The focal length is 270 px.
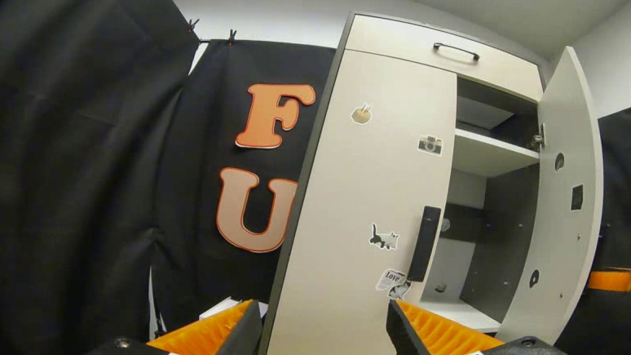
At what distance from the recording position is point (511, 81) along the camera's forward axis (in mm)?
469

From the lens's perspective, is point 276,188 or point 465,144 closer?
point 465,144

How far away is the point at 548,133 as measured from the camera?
412 mm

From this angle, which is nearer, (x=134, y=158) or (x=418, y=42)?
(x=418, y=42)

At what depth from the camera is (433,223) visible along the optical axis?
0.398m

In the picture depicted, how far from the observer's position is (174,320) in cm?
80.3

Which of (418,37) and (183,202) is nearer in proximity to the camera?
(418,37)

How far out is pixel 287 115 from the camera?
3.068 ft

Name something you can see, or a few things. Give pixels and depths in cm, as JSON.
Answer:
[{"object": "pale grey matte cabinet door", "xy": [357, 222], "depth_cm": 44.1}]

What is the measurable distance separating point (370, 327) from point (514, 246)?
42.1cm

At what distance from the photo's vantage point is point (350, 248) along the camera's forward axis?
1.430 feet

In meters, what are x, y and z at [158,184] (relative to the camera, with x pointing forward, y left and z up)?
(0.848, 0.586, -0.032)

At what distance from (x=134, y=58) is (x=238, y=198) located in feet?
2.237

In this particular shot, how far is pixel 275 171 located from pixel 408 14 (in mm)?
1973

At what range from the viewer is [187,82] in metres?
0.943

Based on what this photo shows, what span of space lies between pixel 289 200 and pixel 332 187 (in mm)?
448

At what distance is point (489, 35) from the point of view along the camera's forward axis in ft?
5.679

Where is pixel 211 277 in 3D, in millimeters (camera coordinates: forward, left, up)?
(886, 406, -439)
